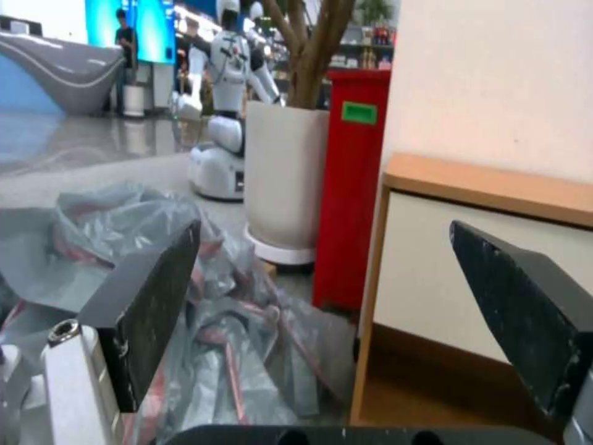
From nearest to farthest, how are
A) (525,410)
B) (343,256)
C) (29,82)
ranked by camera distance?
(525,410)
(343,256)
(29,82)

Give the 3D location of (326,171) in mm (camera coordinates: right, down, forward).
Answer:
(91, -116, 932)

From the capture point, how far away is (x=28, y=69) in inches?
161.90

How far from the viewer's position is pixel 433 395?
65.0cm

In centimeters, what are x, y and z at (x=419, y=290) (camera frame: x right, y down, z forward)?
(16.6, 6.9, 41.1)

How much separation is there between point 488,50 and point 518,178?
0.747ft

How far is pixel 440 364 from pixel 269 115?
2.507 feet

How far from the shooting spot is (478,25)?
62.1 centimetres

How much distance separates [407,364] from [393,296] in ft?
1.211

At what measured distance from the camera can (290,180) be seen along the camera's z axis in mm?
1073

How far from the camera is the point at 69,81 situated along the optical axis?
4.365m

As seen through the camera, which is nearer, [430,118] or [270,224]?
[430,118]

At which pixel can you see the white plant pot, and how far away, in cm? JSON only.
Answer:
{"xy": [281, 185], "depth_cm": 108.3}

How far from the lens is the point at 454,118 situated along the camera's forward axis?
2.180 feet

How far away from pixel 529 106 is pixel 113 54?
5.521 meters

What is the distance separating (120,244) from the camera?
577 mm

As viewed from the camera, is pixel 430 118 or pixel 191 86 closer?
pixel 430 118

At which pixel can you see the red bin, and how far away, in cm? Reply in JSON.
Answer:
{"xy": [352, 185], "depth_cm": 91.0}

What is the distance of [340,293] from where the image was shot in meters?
0.984
